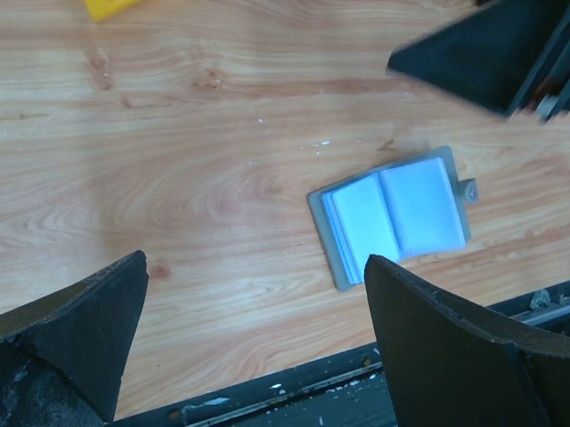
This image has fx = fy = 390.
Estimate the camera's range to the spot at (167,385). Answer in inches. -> about 12.7 in
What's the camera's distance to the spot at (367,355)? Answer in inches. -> about 16.3 in
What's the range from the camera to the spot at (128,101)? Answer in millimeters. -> about 306 mm
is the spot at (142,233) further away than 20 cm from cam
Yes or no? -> yes
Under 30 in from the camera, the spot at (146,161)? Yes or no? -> yes
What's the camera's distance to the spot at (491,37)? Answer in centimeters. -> about 21.5 cm
